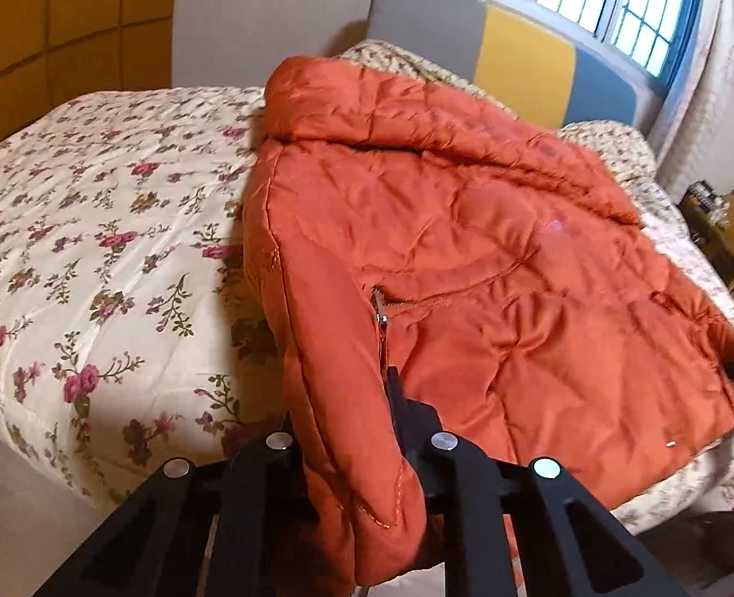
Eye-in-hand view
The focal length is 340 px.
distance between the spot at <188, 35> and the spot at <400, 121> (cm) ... 157.7
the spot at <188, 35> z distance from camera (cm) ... 103.4
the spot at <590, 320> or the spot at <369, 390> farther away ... spot at <590, 320>
